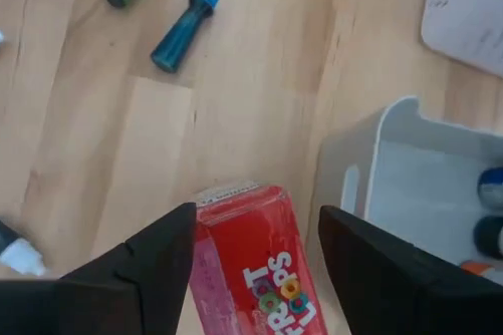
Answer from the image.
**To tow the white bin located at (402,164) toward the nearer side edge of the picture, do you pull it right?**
yes

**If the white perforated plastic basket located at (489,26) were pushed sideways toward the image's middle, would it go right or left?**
left

